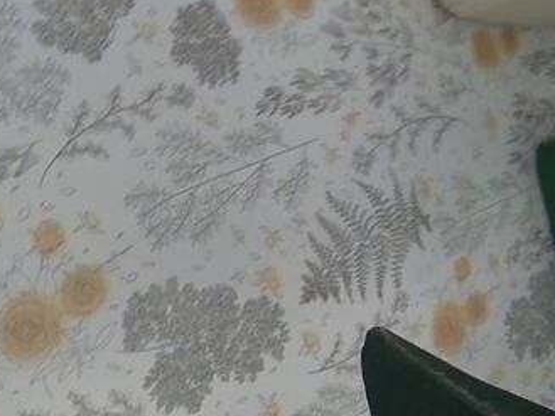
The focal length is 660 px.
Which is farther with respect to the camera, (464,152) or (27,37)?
(464,152)

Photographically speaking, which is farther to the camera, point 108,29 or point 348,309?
point 348,309

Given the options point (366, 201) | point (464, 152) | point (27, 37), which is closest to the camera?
point (27, 37)

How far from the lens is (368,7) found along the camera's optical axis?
22.49 inches

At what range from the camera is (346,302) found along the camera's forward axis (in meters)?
0.518

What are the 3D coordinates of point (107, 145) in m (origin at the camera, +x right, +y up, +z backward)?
(-0.107, 0.039, -0.409)

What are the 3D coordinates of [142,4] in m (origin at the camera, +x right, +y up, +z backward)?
(-0.089, 0.134, -0.438)

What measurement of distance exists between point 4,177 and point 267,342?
21.4cm

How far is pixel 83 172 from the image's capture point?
1.304 feet

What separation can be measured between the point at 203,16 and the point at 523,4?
30.0 cm

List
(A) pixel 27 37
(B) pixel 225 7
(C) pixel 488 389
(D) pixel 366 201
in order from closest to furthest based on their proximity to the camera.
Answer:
(C) pixel 488 389 < (A) pixel 27 37 < (B) pixel 225 7 < (D) pixel 366 201

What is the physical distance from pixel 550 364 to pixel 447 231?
19.0 centimetres

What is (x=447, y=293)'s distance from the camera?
59.0 cm

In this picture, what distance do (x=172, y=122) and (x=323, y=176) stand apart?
0.133 metres

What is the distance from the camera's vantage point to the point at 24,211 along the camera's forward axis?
37.1 centimetres

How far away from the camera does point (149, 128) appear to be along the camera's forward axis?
0.430 m

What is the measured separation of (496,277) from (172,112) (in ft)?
1.159

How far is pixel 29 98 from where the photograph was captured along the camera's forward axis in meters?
0.382

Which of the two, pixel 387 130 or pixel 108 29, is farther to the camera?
pixel 387 130

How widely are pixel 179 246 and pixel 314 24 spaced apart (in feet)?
0.701

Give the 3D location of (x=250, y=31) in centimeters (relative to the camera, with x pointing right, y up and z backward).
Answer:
(-2.1, 12.7, -49.2)

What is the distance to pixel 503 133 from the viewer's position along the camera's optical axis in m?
0.664

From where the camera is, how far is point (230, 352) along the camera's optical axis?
44.7 centimetres
